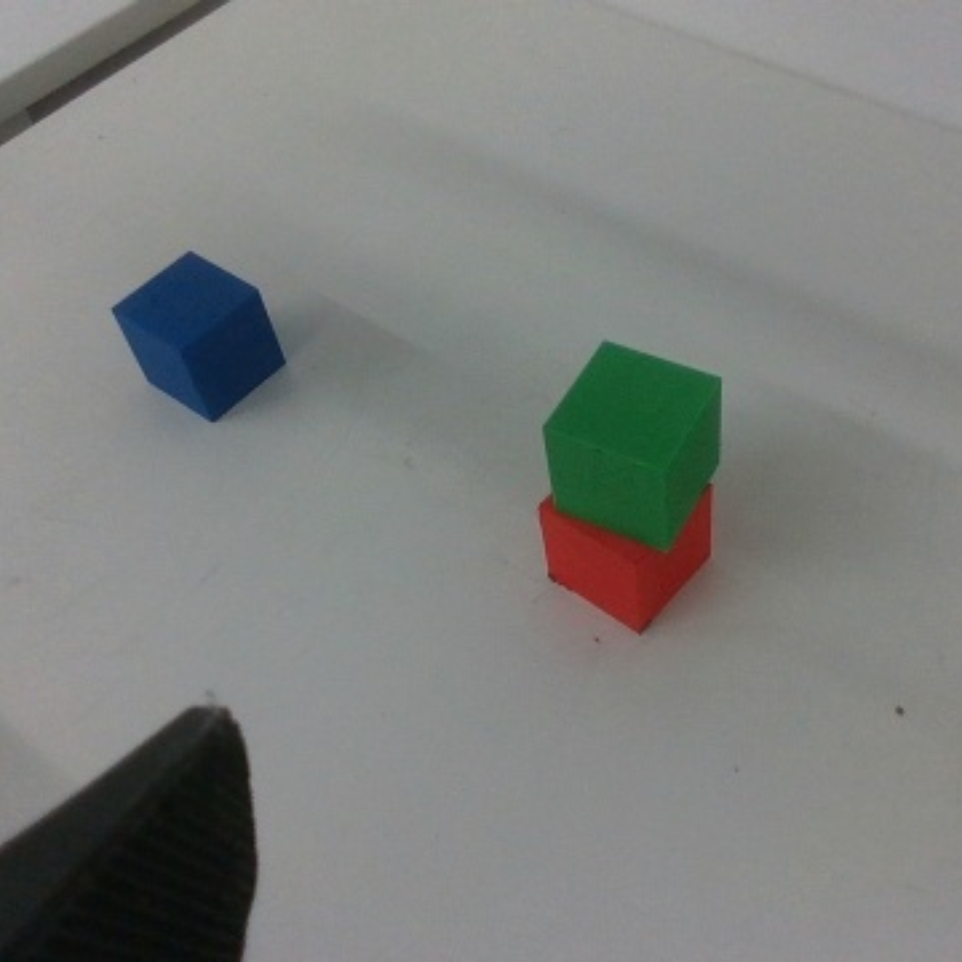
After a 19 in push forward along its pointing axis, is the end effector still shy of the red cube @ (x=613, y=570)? No.
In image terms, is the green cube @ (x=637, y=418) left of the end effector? No.
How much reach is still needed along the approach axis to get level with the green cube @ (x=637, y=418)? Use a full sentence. Depth-wise, along the approach, the green cube @ (x=637, y=418) lies in front of the fingers by 0.312 m.
